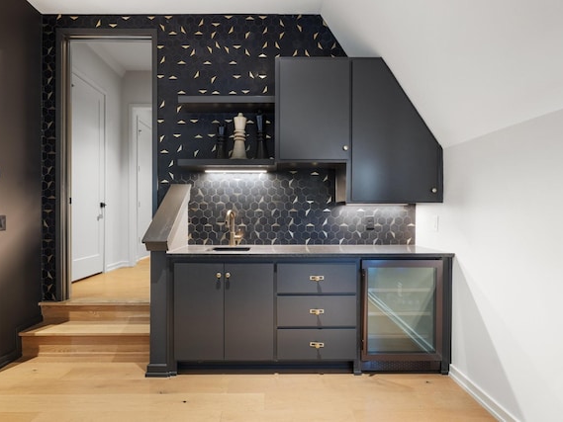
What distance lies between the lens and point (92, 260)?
440 centimetres

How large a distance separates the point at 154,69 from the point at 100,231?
2.44 meters

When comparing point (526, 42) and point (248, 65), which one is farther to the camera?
point (248, 65)

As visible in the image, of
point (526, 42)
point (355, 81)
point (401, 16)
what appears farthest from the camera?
point (355, 81)

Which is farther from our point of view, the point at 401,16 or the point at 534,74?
the point at 401,16

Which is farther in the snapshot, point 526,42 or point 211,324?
point 211,324

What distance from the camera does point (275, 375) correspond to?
8.27 feet

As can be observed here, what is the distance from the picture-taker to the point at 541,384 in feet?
5.71

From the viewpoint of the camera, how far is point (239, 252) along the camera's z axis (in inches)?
100

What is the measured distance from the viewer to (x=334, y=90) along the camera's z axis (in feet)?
8.74

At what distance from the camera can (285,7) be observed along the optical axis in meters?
2.98

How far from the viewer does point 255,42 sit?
3097mm

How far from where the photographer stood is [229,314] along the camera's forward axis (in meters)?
2.49

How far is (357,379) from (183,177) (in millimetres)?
2099

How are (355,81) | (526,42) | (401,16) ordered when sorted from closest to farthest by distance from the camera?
(526,42) → (401,16) → (355,81)

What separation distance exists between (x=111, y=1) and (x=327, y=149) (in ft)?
7.09

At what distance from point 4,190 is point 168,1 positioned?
196cm

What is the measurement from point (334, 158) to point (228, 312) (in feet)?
4.50

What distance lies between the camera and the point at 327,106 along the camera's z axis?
2.66 m

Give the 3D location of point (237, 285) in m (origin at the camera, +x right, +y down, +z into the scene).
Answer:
(-0.31, 0.52, 2.50)

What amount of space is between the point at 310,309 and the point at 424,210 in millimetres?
1284

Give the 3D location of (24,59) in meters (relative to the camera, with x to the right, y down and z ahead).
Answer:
(-2.10, -1.23, 2.85)

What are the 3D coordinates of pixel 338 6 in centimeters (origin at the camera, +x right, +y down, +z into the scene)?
(44, -157, 272)
